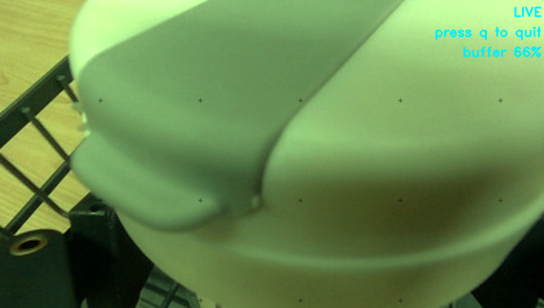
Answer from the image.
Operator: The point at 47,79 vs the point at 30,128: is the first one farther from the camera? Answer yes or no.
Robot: no
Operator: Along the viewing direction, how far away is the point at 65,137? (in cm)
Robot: 24.8 cm
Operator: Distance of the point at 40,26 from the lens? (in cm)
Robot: 33.9 cm
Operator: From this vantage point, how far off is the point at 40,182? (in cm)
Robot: 22.4 cm
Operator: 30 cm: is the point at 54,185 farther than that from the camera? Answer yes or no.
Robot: no
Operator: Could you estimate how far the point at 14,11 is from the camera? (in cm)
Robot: 35.8 cm
